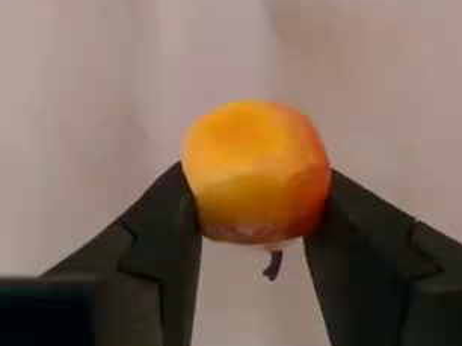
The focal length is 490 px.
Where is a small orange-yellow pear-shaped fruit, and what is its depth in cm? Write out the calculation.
Location: (252, 159)
Edges: (237, 101), (280, 247)
Apparent span = sqrt((280 - 237)^2 + (247 - 101)^2) = 152 px
True span: about 2.8 cm
Depth = focal length * true span / apparent span = 490 * 2.8 / 152 = 9.0 cm
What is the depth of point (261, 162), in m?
0.084
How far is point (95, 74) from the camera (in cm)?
18.7
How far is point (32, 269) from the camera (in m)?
0.181
